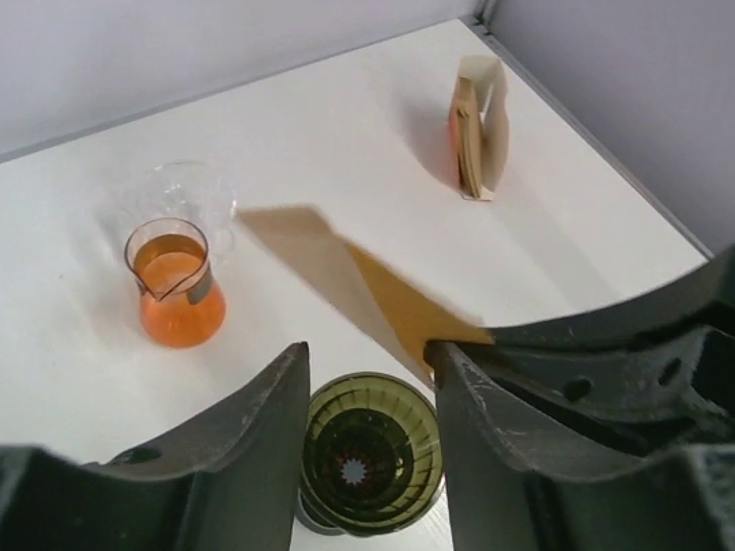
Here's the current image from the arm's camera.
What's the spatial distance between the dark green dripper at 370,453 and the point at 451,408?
My estimate is 31.7 cm.
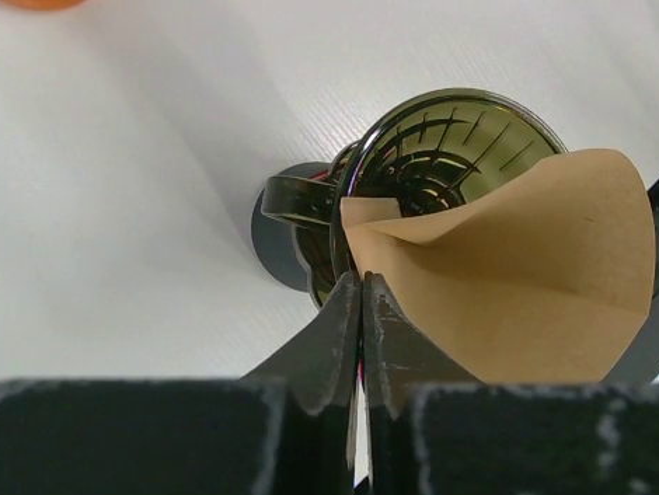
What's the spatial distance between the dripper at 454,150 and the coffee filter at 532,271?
My estimate is 6.0 cm.
